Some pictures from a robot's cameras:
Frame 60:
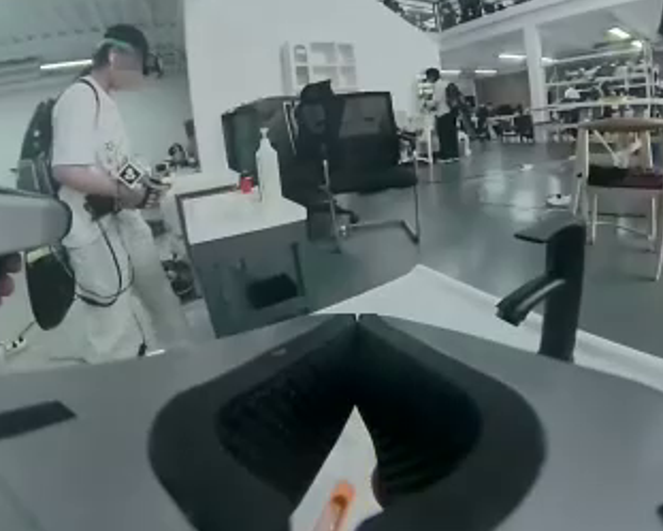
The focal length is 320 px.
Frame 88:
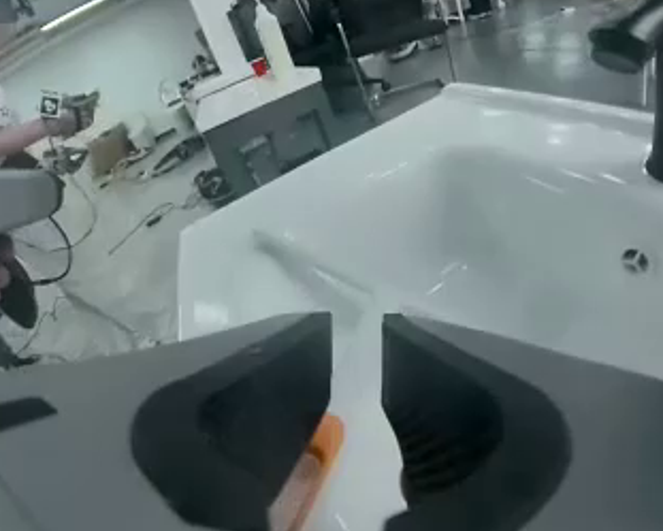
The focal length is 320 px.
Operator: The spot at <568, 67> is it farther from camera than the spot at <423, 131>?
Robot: yes
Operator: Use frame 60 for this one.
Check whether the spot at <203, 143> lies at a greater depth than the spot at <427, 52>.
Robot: no
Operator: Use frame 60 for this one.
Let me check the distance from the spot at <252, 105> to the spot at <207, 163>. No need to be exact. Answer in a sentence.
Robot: The spot at <252, 105> and the spot at <207, 163> are 0.8 meters apart.
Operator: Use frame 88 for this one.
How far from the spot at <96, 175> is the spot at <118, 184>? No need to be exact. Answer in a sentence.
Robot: The 3D distance between the spot at <118, 184> and the spot at <96, 175> comes to 1.3 meters.
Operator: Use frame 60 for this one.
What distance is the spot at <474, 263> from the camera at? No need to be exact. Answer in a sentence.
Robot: The distance from the camera to the spot at <474, 263> comes out to 1.6 meters.
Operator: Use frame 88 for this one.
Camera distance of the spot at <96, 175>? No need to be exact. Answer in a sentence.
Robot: From the lens, the spot at <96, 175> is about 4.8 meters away.
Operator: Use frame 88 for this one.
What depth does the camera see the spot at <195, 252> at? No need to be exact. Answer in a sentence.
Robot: Measured from the camera, the spot at <195, 252> is 0.3 meters away.
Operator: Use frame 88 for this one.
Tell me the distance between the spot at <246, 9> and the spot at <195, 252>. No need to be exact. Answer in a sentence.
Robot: From the spot at <246, 9> to the spot at <195, 252> it is 2.5 meters.
